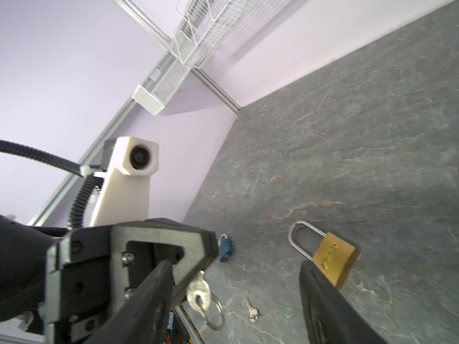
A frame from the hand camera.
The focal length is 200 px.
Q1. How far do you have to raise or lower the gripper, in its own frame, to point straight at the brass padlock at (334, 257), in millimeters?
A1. Down by 157 millimeters.

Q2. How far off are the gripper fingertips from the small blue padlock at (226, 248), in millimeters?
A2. 408 millimeters.

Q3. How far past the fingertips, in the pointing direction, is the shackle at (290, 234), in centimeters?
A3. 21.0 centimeters.

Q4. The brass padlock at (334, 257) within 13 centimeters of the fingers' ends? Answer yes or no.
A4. No.

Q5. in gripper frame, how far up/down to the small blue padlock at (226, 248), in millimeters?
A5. Down by 305 millimeters.

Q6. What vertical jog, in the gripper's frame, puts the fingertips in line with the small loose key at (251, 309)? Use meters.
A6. Down by 0.293 meters.

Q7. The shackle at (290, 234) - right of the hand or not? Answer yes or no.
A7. Yes.

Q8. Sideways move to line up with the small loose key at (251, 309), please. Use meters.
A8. Right by 0.029 meters.

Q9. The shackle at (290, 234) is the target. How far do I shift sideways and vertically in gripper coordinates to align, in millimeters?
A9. Right by 103 millimeters, down by 199 millimeters.

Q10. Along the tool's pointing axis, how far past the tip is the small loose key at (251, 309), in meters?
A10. 0.141 meters.

